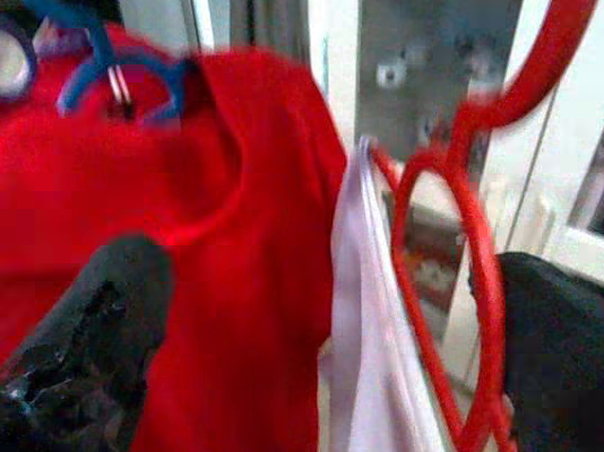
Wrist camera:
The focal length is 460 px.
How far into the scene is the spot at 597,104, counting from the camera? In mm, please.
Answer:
Estimated at 532 millimeters.
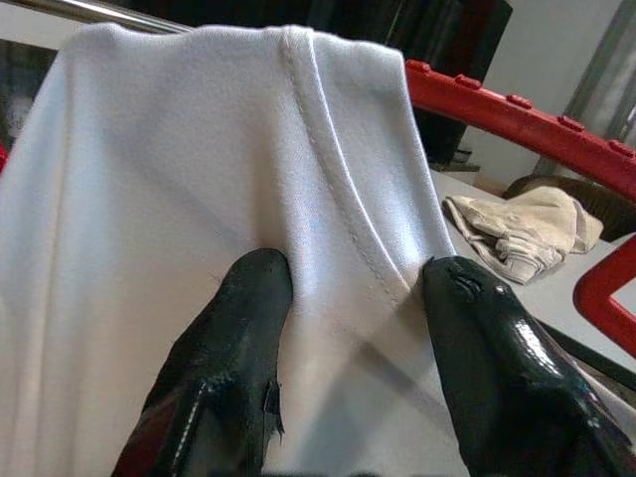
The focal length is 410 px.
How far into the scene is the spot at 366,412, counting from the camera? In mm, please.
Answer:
Estimated at 109 millimeters.
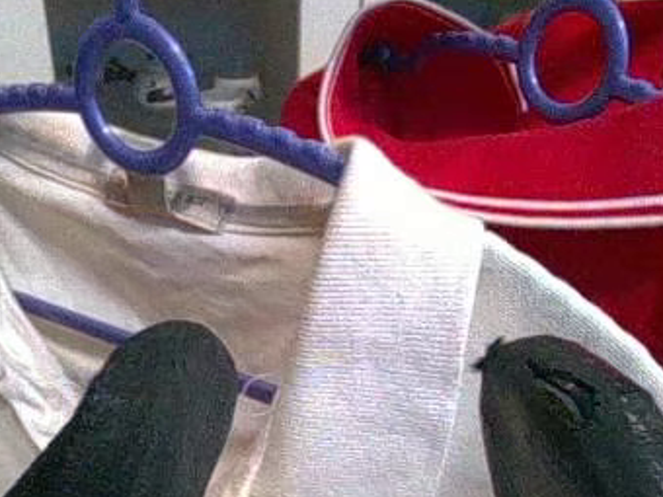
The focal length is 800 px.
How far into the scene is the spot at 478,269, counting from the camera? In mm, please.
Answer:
Estimated at 177 millimeters.
